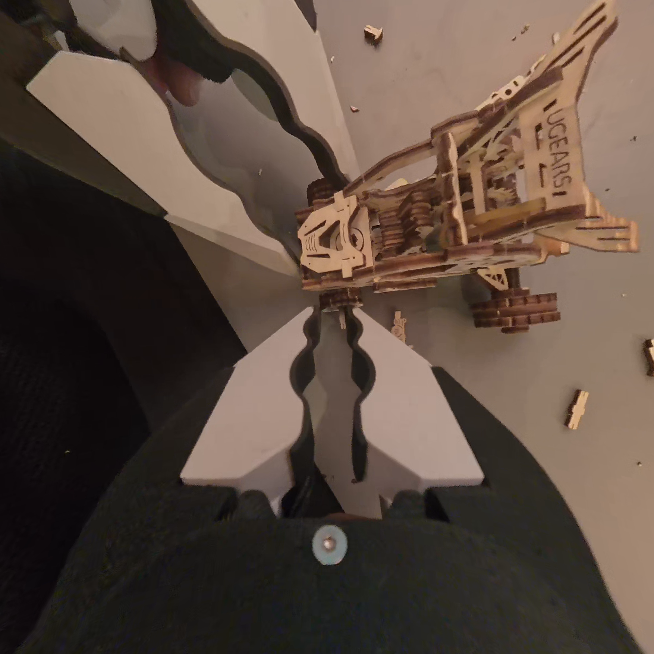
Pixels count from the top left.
Order the spot at pixel x=500, y=318 and the spot at pixel x=43, y=0 by distance to the camera: which is closest?
the spot at pixel x=43, y=0
Is the camera closer to the spot at pixel x=349, y=262 than to the spot at pixel x=442, y=163?
no
Work out how far the spot at pixel x=335, y=198 is from the camera's viewpoint.
12.6 centimetres
Which is farther from the spot the photo was taken from, the spot at pixel x=251, y=10 or the spot at pixel x=122, y=223?
the spot at pixel x=122, y=223
How long would a straight line from the spot at pixel x=43, y=0 to the spot at pixel x=122, y=223 be?
13.0 centimetres
